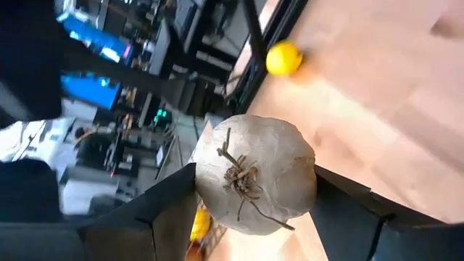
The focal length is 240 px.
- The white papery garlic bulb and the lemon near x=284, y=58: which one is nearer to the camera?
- the white papery garlic bulb
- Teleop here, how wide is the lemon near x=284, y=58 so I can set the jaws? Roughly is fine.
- The lemon near x=284, y=58: about 2 inches.
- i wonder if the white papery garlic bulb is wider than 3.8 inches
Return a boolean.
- False
